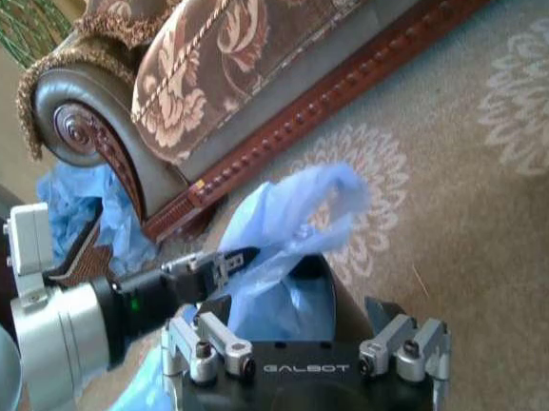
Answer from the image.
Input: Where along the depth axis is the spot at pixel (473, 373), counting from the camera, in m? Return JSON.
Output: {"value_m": 0.450}
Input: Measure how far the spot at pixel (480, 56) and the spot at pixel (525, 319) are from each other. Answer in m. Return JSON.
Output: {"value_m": 0.507}
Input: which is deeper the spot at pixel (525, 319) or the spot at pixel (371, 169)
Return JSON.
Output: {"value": "spot at pixel (371, 169)"}
